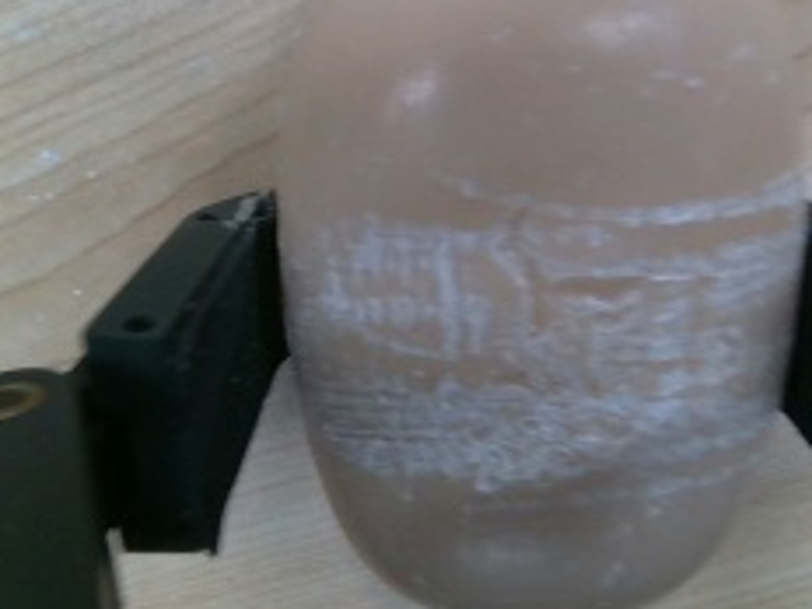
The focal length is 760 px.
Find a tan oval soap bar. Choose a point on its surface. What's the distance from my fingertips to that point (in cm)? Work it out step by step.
Where the fingertips would meet: at (505, 248), depth ≈ 11.2 cm
Tan oval soap bar: at (544, 194), depth ≈ 6.6 cm
Ahead = object depth − fingertip depth = 6.6 − 11.2 = -4.6 cm
Right of the fingertips ≈ -0.1 cm
Down from the fingertips ≈ -0.5 cm
Straight-line distance = √(ahead² + right² + down²) = √((-4.6)² + (-0.1)² + (-0.5)²) = 4.6 cm
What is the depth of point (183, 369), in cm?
6.3
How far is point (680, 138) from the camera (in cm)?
6.7
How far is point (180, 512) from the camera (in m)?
0.067
